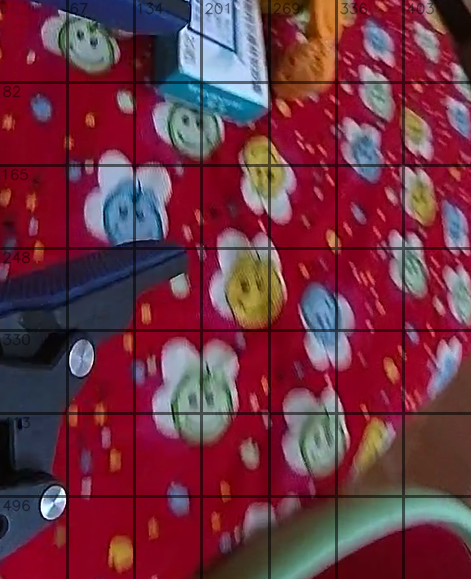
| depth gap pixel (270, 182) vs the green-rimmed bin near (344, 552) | 2.0 inches |
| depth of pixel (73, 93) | 6.9 inches |
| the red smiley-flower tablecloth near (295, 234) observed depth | 9.1 inches |
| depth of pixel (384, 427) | 9.4 inches |
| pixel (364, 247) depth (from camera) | 10.3 inches |
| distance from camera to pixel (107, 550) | 5.9 inches |
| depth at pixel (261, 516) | 7.4 inches |
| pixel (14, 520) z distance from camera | 2.8 inches |
